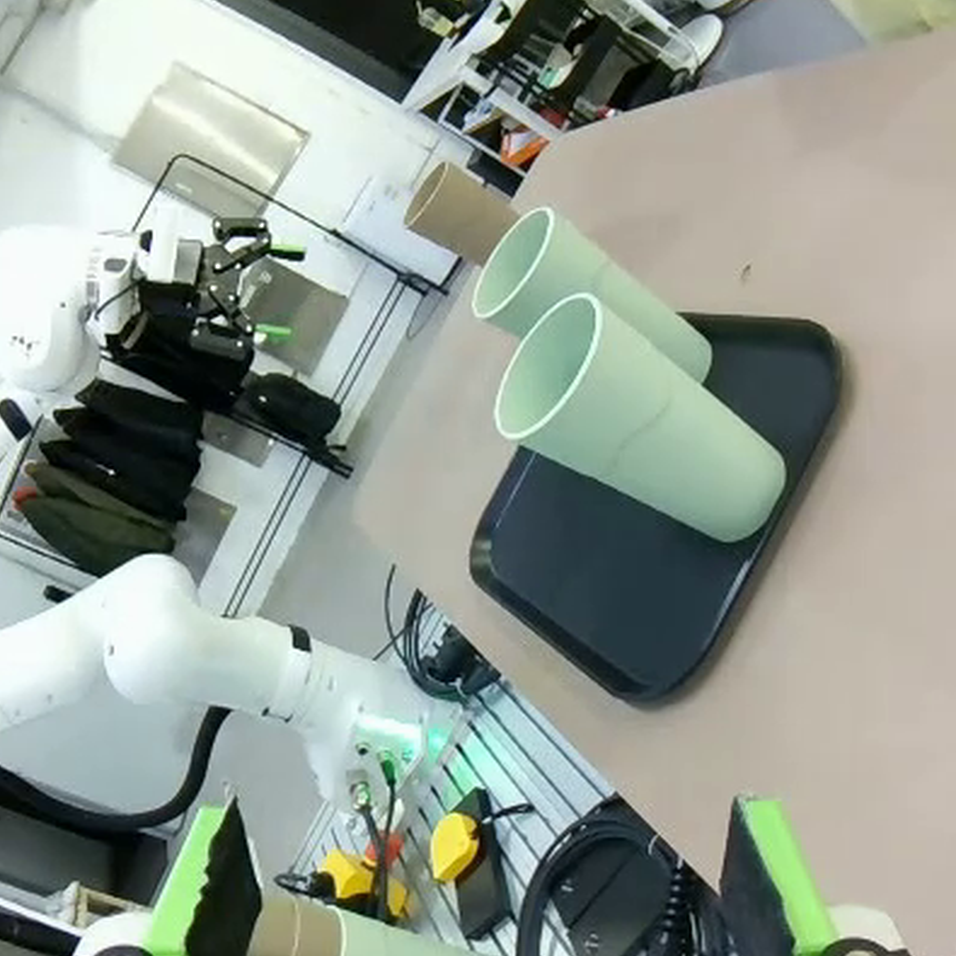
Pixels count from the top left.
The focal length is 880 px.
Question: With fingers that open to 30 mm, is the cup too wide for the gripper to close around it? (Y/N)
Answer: Y

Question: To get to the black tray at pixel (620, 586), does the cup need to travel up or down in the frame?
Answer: down

